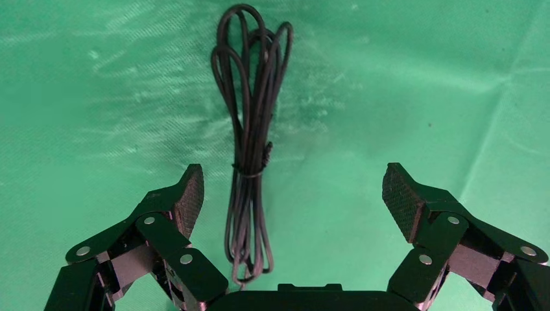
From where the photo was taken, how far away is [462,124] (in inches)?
7.44

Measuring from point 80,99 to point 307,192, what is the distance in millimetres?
141

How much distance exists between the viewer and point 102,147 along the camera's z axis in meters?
0.16

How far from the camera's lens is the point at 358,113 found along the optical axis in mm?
175

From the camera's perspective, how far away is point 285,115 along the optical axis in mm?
167

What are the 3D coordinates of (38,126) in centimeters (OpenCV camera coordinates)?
(-12.7, -1.7, 15.0)

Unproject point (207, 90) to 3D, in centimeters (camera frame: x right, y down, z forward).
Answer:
(-3.9, -3.9, 16.0)

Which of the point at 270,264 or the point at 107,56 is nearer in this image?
the point at 107,56

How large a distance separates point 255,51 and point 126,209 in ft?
0.40

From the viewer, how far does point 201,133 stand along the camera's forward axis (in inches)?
6.57

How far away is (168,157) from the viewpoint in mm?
168

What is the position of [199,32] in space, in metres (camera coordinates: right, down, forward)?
(-0.041, -0.067, 0.148)

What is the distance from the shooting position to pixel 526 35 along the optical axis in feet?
0.57

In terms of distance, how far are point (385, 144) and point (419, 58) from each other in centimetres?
5.5

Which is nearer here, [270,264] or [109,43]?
[109,43]

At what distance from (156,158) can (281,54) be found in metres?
0.09

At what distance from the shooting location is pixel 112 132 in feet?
0.52

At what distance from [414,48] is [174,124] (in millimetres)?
145

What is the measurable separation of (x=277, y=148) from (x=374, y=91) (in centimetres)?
6.8

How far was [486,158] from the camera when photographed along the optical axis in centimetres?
20.0
